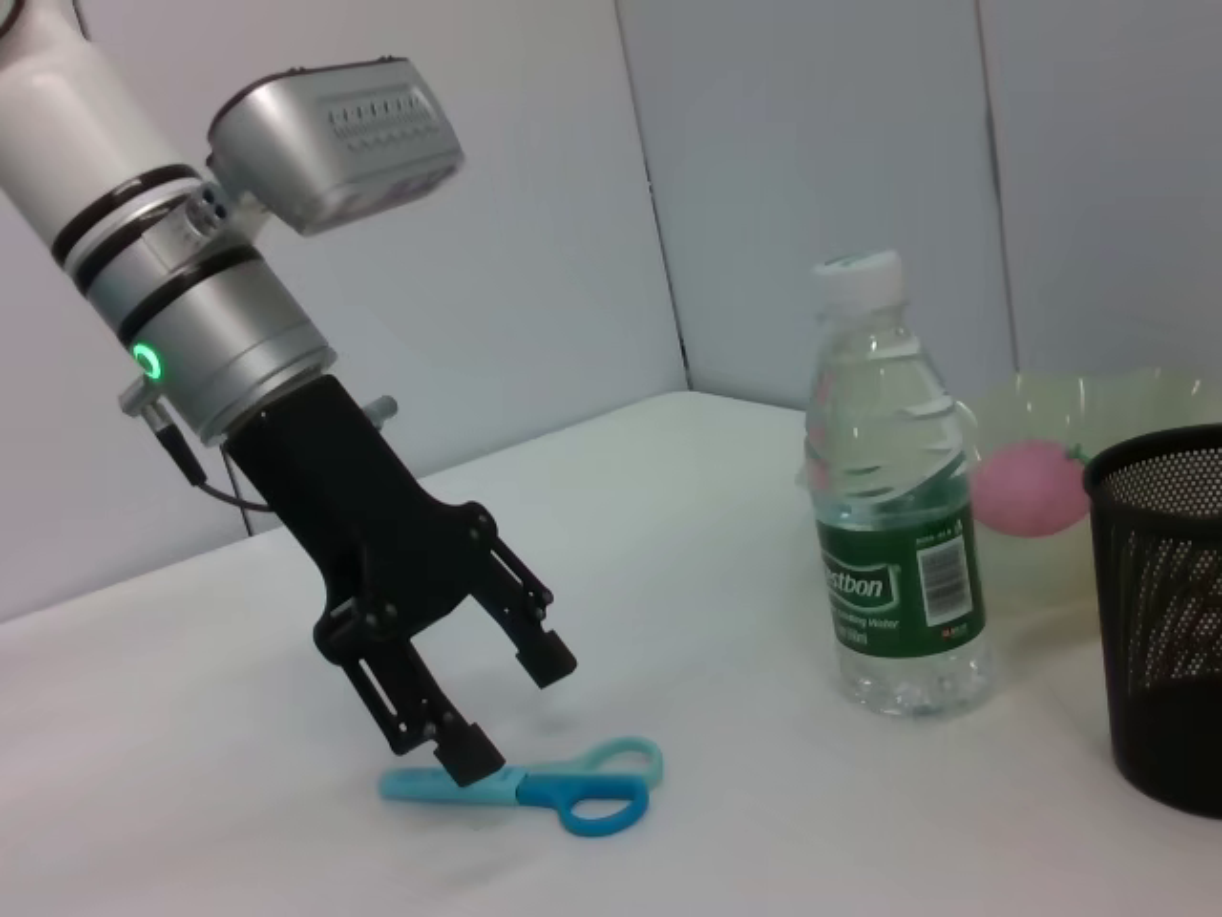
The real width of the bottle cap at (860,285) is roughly 2.9 cm.
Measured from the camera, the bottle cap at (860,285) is 41.5 cm away.
